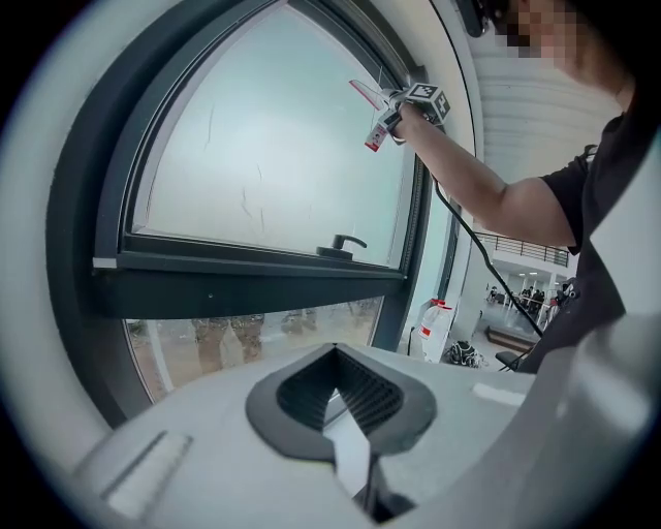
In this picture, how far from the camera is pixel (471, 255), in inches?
I'd estimate 89.2 in.
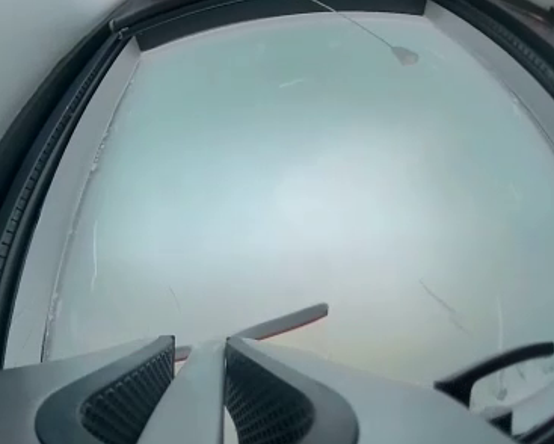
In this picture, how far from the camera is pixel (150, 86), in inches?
I'd estimate 14.4 in.
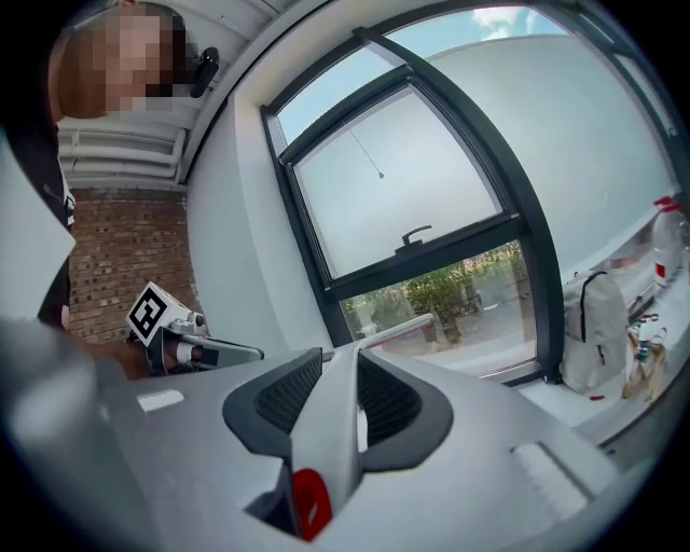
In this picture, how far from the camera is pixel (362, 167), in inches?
I'd estimate 28.0 in.
